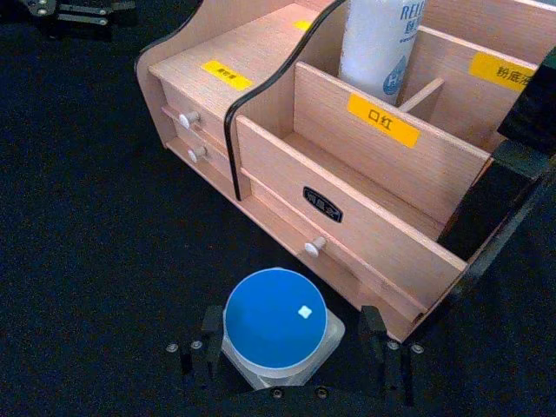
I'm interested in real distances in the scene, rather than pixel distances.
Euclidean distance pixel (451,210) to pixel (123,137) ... 307 mm
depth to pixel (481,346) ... 219 mm
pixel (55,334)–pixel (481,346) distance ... 283 mm
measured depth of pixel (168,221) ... 284 mm
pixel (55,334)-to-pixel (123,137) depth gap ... 118 mm
